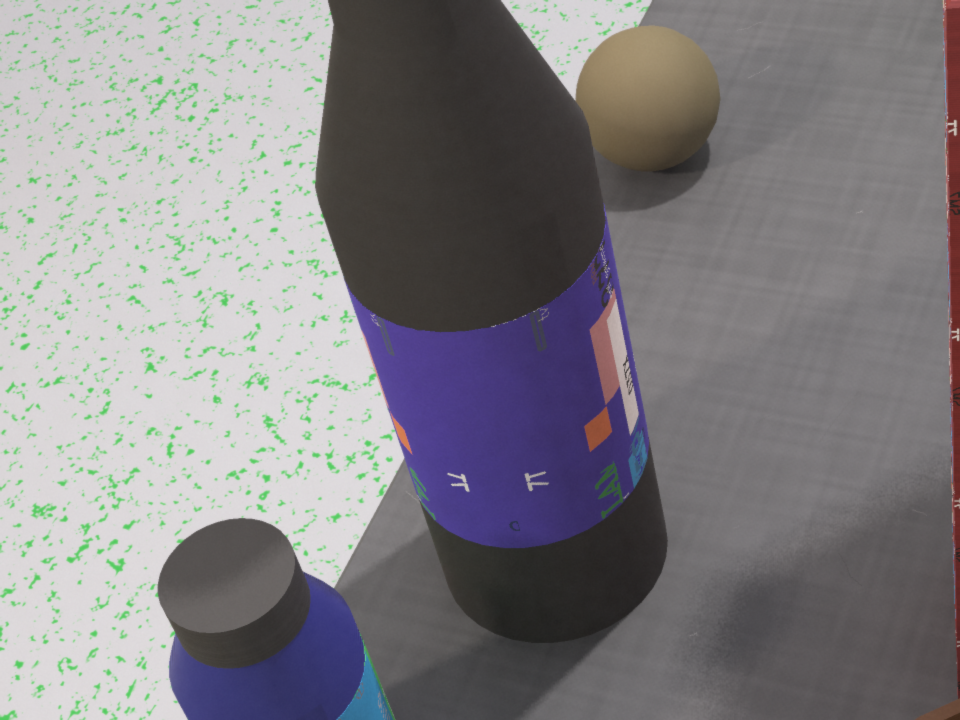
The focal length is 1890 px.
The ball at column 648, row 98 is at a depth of 56 centimetres.
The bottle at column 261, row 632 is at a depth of 39 centimetres.
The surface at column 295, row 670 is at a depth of 40 centimetres.
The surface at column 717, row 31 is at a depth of 64 centimetres.
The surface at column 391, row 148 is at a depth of 37 centimetres.
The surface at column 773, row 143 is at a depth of 60 centimetres.
